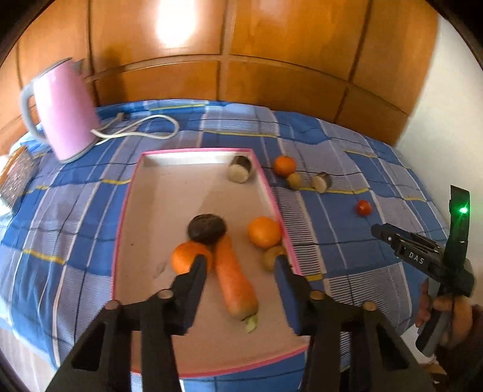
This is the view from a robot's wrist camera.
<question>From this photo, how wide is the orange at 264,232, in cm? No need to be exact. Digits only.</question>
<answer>4</answer>
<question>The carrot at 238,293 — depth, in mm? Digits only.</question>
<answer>154</answer>
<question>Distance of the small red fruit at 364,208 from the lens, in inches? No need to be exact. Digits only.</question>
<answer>11</answer>
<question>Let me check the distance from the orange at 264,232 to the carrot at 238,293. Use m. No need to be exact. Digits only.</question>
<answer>0.07</answer>
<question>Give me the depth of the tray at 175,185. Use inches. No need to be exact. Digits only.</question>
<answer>10</answer>
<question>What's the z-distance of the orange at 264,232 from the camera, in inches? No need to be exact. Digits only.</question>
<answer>8</answer>
